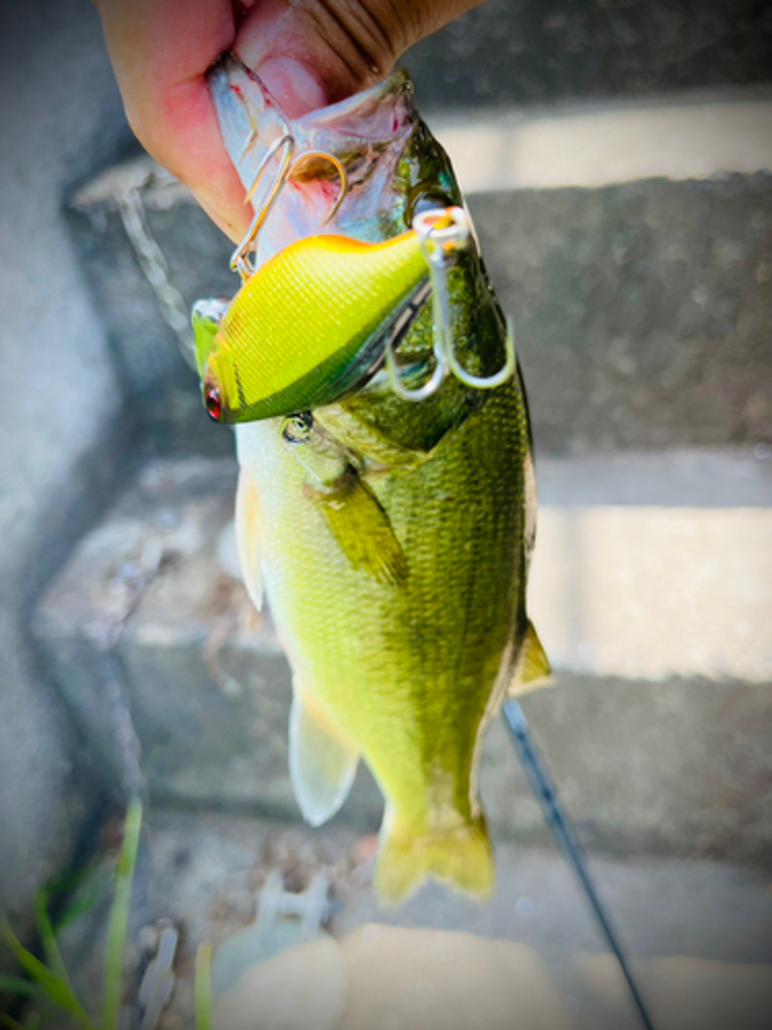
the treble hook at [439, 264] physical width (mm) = 18
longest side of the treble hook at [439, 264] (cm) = 2.7
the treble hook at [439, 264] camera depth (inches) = 4.9
